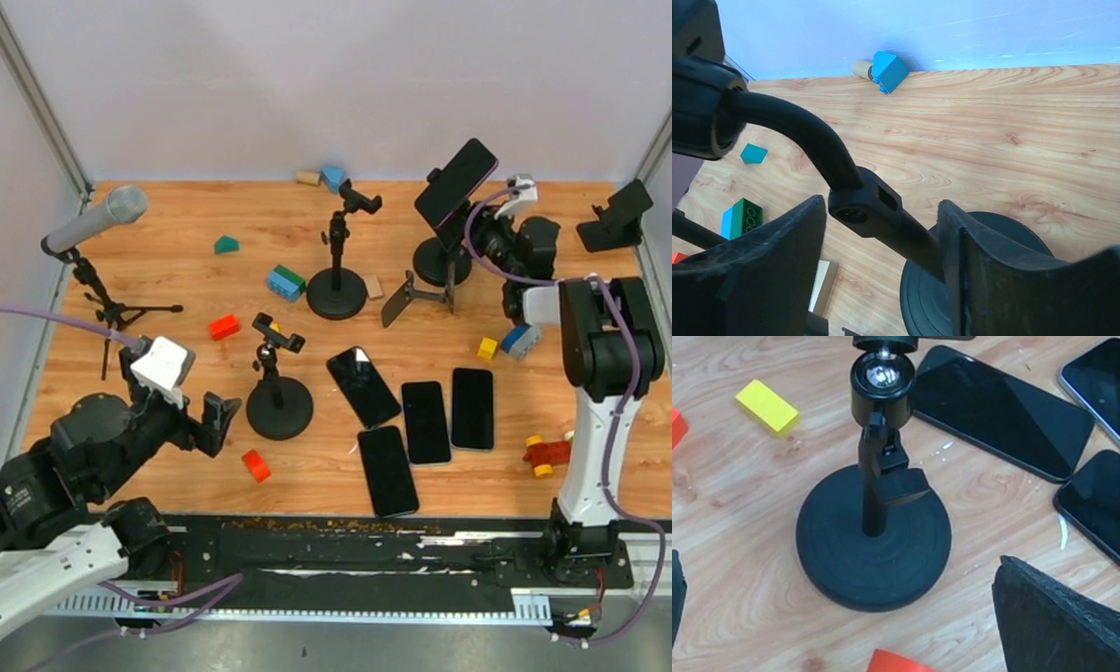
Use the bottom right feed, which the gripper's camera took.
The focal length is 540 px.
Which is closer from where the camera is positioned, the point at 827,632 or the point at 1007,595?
the point at 1007,595

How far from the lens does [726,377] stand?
0.44 metres

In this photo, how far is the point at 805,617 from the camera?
1.219ft

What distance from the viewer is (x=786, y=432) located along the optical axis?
0.43 meters

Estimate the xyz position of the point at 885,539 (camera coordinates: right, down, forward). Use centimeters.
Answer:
(-0.8, 2.5, 37.8)

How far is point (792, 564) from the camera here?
0.39 metres

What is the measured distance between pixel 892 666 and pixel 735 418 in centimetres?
23.0

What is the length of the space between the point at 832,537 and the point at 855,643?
2.96 inches

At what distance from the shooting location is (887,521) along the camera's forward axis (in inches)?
15.07

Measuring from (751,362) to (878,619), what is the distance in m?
0.24

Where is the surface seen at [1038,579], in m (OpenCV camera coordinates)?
(0.031, 0.017, 0.123)

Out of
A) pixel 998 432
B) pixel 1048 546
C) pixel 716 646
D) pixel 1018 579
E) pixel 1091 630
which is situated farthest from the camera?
pixel 998 432

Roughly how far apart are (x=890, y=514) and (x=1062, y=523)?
131 mm

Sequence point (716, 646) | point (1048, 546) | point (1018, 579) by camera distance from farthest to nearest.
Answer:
point (1048, 546), point (716, 646), point (1018, 579)

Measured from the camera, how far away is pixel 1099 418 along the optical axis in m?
0.45

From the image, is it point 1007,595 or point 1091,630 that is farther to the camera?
point 1007,595

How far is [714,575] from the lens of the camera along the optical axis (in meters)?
0.38

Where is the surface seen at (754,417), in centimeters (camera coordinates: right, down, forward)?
(-11.5, -7.0, 42.6)

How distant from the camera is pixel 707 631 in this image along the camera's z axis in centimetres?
36.2

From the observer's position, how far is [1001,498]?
418mm

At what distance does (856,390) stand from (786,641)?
211 mm

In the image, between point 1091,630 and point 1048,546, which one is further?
point 1048,546

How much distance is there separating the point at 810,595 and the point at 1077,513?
20.4 centimetres
